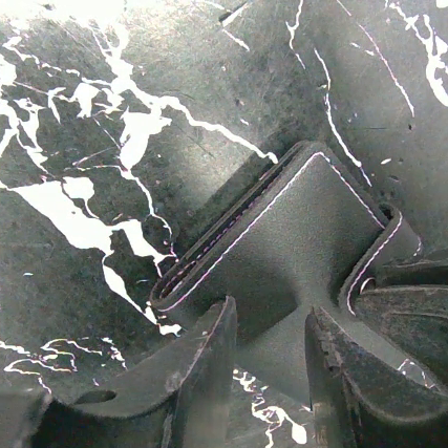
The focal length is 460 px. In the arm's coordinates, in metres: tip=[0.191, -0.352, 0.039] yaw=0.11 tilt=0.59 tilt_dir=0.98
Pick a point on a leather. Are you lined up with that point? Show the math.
Leather: at (293, 252)
Where the gripper would land: (259, 301)
Gap right in the picture ~ 0.012 m
Gap up in the picture ~ 0.016 m
Picture right, in the arm's axes = (cos(yaw), sin(yaw)) = (cos(0.11), sin(0.11)) = (0.994, 0.110)
Picture up, in the arm's axes = (-sin(yaw), cos(yaw)) = (-0.110, 0.994)
Move = gap right * picture right + gap up * picture up = 0.012 * (0.994, 0.110) + 0.016 * (-0.110, 0.994) = (0.010, 0.017) m
Goal = tip + move = (0.191, -0.352) + (0.010, 0.017) = (0.201, -0.335) m
Length of the move = sqrt(0.010**2 + 0.017**2) = 0.01972 m
Lined up (within 0.02 m)? 0.01972 < 0.02, so yes
